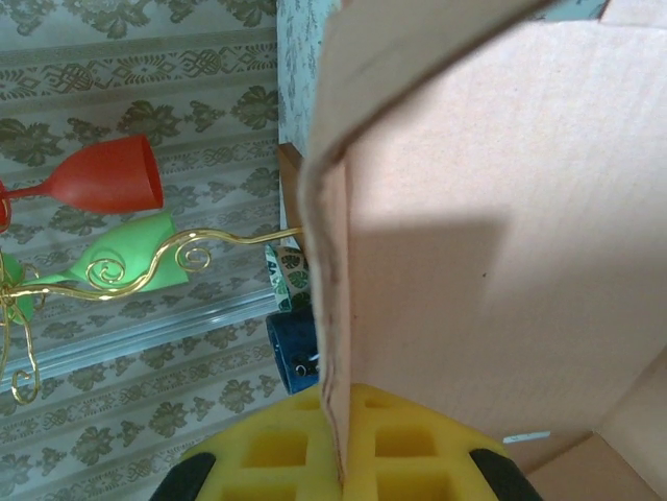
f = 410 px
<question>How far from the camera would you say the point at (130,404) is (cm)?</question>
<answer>79.5</answer>
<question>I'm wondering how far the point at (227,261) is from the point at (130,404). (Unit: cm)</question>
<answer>34.3</answer>
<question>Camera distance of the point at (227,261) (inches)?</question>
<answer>31.0</answer>
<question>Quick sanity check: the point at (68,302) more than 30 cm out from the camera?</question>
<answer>Yep.</answer>
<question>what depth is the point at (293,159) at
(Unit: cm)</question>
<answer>46.5</answer>
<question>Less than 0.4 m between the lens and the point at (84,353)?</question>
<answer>Nope.</answer>
